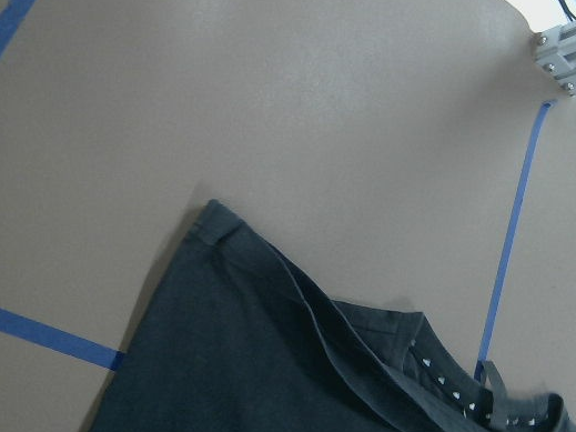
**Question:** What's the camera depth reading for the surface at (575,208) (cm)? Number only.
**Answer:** 50.1

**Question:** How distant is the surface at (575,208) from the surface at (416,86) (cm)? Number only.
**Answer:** 22.1

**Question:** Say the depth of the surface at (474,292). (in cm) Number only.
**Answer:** 41.9

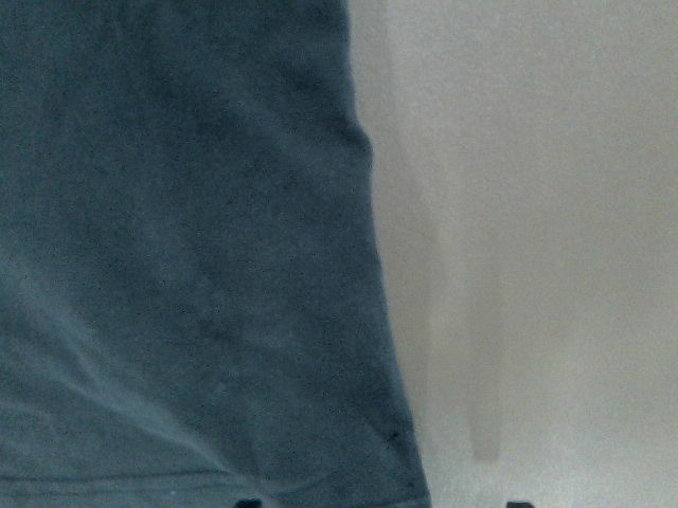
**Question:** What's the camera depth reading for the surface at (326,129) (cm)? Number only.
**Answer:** 13.8

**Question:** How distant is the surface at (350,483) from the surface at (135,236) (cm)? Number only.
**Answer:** 10.5

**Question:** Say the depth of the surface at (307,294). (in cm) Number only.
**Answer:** 15.1

